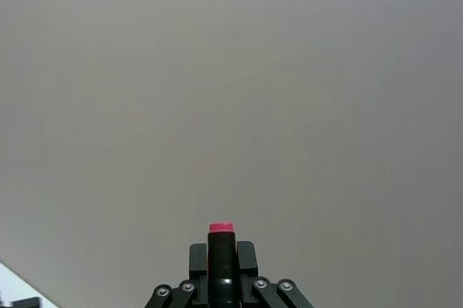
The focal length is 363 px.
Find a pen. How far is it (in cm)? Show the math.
Pixel: (222, 248)
Endpoints: (208, 275), (239, 274)
Span in pixels = sqrt((239 - 208)^2 + (275 - 274)^2) = 31 px
Real span ≈ 1.2 cm
Distance from the camera = focal length * real span / span in pixels = 363 * 1.2 / 31 = 14.1 cm
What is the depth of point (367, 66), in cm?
25.7
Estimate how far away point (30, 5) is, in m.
0.456
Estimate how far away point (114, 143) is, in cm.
41.0
